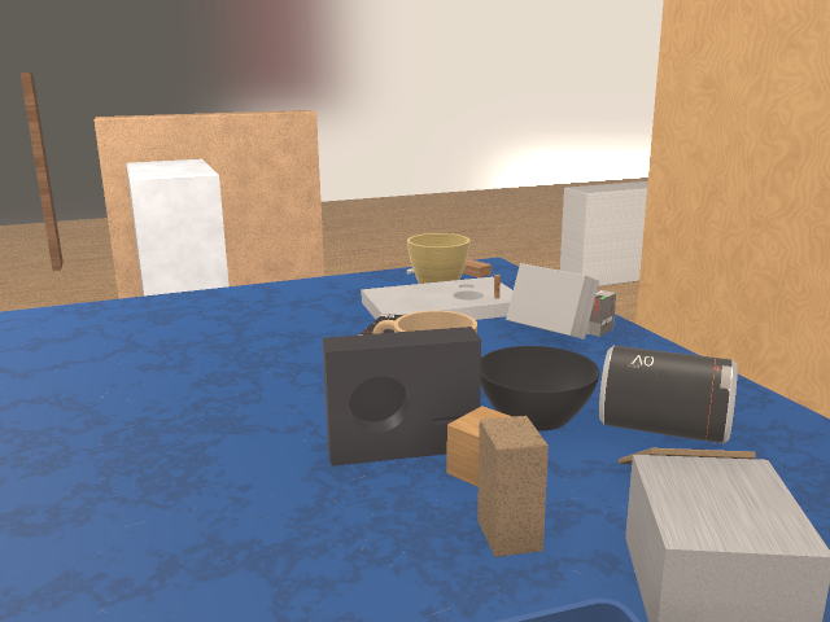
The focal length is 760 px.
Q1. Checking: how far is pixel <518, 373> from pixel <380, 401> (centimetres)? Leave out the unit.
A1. 17.3

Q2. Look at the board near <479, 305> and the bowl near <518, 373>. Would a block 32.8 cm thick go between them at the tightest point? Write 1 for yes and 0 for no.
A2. 0

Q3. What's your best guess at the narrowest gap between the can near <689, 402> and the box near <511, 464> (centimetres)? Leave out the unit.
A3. 14.8

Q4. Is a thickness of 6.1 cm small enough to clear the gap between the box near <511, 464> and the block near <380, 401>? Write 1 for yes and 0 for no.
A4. 1

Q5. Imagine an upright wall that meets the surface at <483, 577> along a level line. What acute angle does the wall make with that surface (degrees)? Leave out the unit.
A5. 90

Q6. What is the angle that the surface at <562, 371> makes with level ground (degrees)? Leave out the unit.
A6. 65

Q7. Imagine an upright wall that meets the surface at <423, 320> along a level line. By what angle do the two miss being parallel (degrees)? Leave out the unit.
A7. 1

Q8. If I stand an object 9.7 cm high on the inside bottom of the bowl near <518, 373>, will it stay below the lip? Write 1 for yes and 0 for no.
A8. 0

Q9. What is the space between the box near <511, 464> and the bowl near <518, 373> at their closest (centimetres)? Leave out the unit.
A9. 11.4

